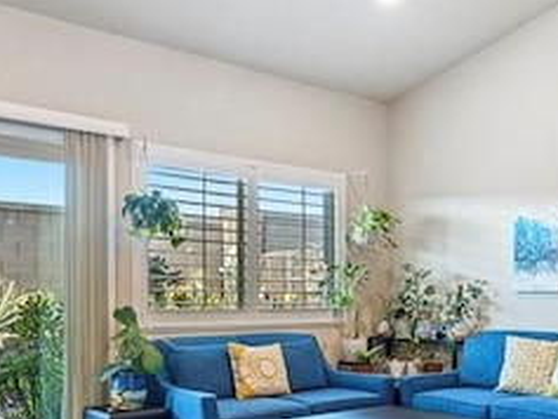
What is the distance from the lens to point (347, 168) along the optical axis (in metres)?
6.32

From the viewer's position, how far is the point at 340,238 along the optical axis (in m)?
6.23

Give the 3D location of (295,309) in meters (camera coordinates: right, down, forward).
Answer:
(0.14, 0.82, 5.88)

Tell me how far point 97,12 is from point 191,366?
2.28 meters

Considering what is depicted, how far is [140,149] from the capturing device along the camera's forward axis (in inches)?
202

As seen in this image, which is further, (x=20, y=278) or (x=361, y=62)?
(x=361, y=62)

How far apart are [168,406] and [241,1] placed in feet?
8.49

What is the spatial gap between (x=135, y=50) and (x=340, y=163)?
1.94 meters

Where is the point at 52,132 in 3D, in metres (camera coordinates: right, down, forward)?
(-1.40, -0.45, 4.82)

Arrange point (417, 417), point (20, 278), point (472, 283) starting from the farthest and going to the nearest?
point (472, 283)
point (20, 278)
point (417, 417)

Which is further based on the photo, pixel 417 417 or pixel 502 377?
pixel 502 377

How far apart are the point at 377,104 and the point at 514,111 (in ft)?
4.40

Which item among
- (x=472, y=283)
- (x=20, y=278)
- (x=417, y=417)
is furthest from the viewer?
(x=472, y=283)

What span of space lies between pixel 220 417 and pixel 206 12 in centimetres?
257

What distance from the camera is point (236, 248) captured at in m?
5.62

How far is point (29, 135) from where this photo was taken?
4743 millimetres

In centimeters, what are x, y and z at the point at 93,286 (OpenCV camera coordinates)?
(-118, 51, 477)

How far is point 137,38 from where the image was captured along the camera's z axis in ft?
17.1

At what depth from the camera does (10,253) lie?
4.67 m

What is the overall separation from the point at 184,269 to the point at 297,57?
1784 mm

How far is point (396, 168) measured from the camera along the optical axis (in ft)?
21.4

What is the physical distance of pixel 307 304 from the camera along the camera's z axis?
5958 mm
